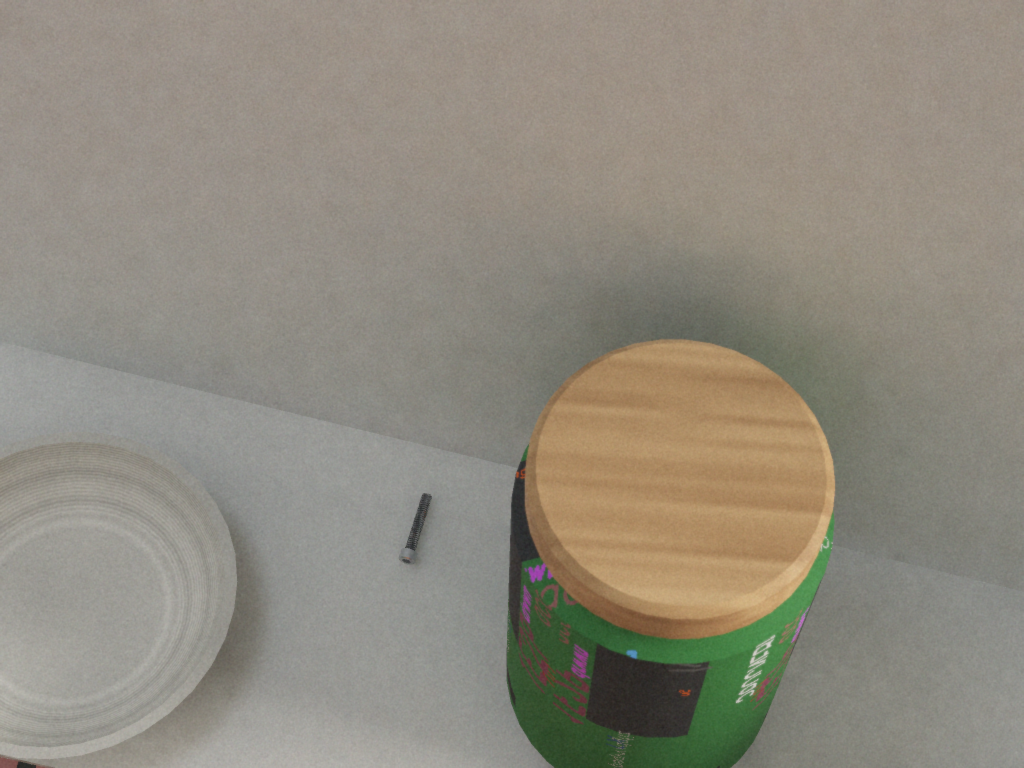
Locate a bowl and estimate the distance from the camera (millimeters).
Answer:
(103, 591), 506 millimeters

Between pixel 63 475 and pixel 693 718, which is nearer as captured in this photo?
pixel 693 718

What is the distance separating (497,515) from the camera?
1.714 feet

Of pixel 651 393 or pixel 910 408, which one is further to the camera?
pixel 910 408

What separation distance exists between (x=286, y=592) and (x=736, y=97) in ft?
0.69

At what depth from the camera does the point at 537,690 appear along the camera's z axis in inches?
17.65

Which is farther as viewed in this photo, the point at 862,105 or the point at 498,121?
the point at 498,121

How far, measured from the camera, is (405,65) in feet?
1.25

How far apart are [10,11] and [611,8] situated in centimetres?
13.3

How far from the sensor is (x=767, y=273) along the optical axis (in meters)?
0.41

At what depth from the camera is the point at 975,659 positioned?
19.88 inches

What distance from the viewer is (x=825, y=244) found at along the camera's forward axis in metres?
0.40

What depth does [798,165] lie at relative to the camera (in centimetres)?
37.6

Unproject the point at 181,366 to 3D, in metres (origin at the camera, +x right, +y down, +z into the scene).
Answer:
(-0.091, -0.005, 0.529)

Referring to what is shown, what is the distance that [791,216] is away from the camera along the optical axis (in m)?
0.39

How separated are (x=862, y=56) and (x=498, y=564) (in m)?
0.21

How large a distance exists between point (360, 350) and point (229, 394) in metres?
0.06

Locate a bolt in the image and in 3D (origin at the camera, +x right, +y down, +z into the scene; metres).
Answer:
(415, 531), at (-0.026, 0.040, 0.516)

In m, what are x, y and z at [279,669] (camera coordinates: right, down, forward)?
(-0.061, 0.074, 0.501)
